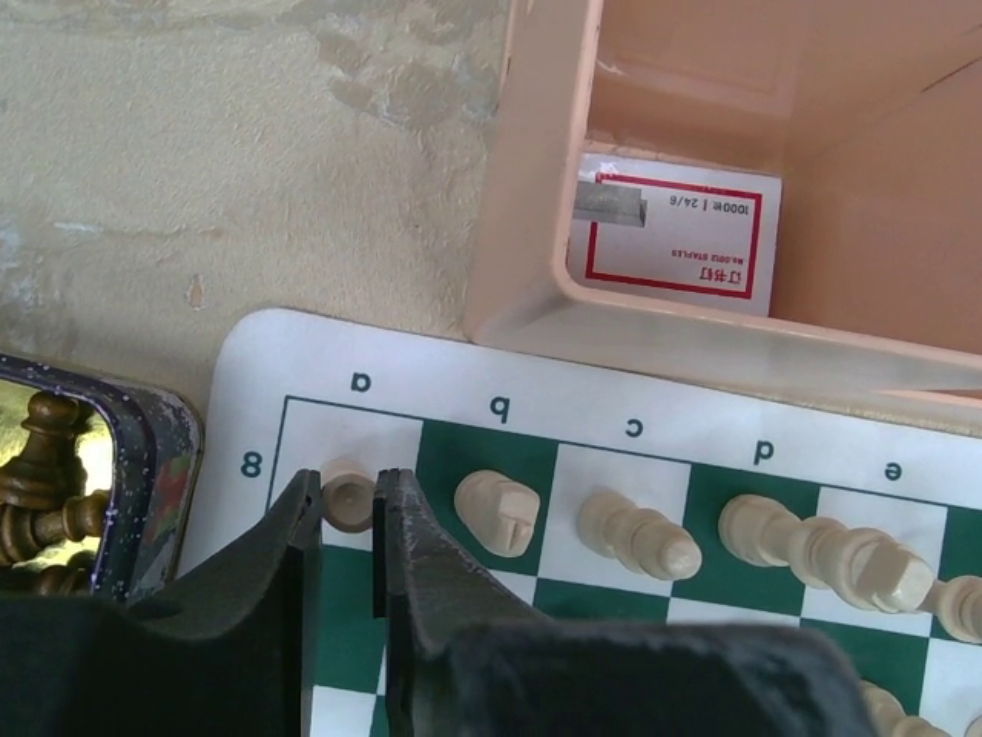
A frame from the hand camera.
### What is the current distance between the fingertips and the gold tin located at 143,461? I need it in centimeters. Round it. Reply in plain English.
The separation between the fingertips and the gold tin located at 143,461 measures 5 cm.

### Say how far the tool tip is from the peach organiser located at 534,292. I need it in centimeters. Round it. Reply in plain English.
The peach organiser located at 534,292 sits 7 cm from the gripper's fingertips.

### hand lined up w/ the board located at 243,403 to within 1.5 cm?
nope

### find the forward offset of the board located at 243,403 from the fingertips along the gripper's axis
I need it in centimeters. Round it. Reply in plain English.
The approach depth from the fingertips to the board located at 243,403 is about 3 cm.

